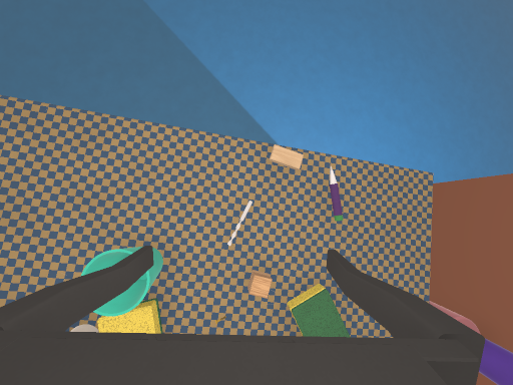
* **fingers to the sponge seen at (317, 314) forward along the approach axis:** 166 mm
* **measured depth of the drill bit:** 318 mm
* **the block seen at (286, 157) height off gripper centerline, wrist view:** Up 69 mm
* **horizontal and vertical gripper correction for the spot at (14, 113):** Left 371 mm, up 136 mm
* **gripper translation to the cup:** Left 162 mm, down 120 mm, forward 136 mm
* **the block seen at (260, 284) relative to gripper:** Right 15 mm, down 128 mm, forward 164 mm
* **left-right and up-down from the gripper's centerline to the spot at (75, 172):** Left 279 mm, up 44 mm
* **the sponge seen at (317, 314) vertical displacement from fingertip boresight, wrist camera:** Down 182 mm
